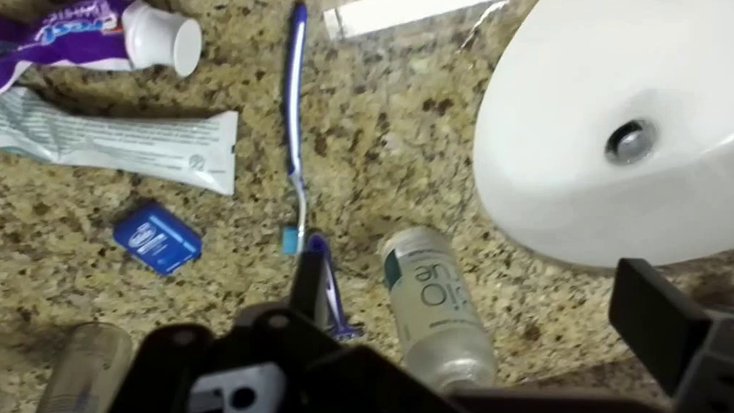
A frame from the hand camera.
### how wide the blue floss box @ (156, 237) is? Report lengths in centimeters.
5.1

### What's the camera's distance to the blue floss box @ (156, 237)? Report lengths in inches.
14.7

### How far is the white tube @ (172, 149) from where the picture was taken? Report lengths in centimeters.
32.2

